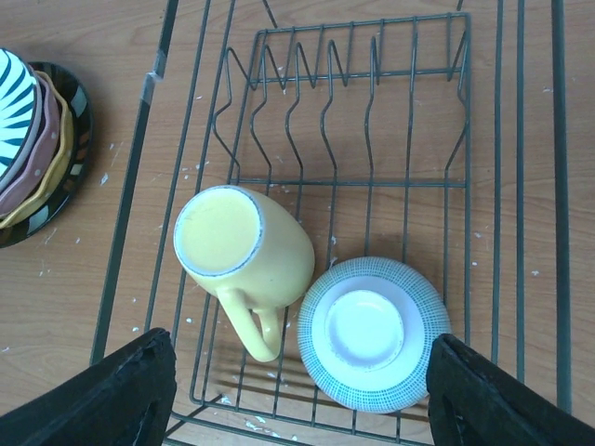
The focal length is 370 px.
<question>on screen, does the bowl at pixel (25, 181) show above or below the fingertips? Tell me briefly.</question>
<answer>In the picture, the bowl at pixel (25, 181) is above the fingertips.</answer>
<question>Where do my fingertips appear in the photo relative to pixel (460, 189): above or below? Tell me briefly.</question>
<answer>In the photo, the fingertips are below pixel (460, 189).</answer>
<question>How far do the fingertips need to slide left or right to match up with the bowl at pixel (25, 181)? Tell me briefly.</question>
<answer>About 260 millimeters to the left, I think.</answer>
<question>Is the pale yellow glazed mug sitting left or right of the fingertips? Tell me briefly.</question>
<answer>Confirmed: left.</answer>
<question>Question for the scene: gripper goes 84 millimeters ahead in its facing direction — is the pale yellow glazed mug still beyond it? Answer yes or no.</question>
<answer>yes</answer>
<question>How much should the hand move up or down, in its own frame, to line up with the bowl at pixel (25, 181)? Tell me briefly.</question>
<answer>Shift 51 millimeters down.</answer>
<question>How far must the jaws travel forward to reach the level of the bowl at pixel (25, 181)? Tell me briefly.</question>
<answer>It's 244 millimeters.</answer>
